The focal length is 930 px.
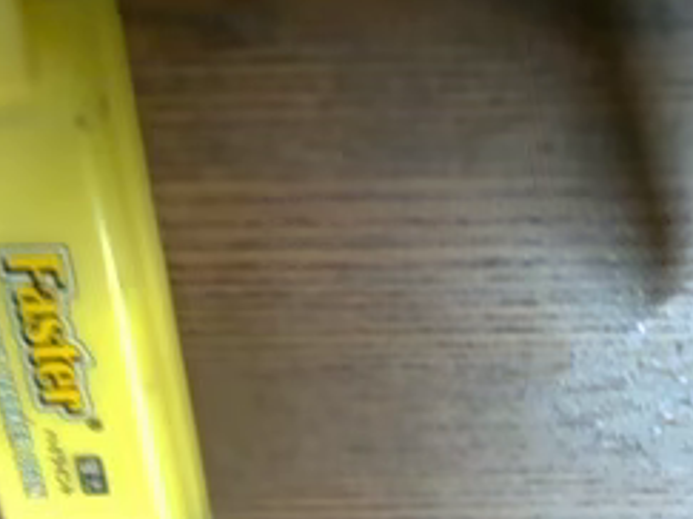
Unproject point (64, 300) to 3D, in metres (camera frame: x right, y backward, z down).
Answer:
(-0.029, -0.097, 0.004)

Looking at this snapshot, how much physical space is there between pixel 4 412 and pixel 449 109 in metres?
0.060

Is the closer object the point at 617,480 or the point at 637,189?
the point at 637,189

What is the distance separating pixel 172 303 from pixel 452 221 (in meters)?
0.036

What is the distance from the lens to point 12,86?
8.2 centimetres

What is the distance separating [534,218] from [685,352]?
0.093 feet

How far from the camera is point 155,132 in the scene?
0.101 m

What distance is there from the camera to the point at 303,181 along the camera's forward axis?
0.344 ft

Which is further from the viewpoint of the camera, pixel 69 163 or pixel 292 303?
pixel 292 303

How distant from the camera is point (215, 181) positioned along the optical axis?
105mm

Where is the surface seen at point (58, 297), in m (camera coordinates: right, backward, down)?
(-0.030, -0.096, 0.004)

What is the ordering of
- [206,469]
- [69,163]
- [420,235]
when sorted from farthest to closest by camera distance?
[206,469], [420,235], [69,163]

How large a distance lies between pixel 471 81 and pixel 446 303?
0.096 ft

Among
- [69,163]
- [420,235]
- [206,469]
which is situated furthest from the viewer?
[206,469]

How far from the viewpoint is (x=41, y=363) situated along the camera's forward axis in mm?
101

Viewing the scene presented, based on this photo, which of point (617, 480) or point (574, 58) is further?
point (617, 480)

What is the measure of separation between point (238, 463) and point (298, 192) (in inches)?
1.70

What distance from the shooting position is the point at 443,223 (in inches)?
4.25

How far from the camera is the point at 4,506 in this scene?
0.114 m

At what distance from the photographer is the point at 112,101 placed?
8.9cm

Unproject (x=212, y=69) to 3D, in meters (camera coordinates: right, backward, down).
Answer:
(-0.014, -0.097, -0.020)

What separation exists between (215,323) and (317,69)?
36 millimetres

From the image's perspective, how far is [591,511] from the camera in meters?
0.134
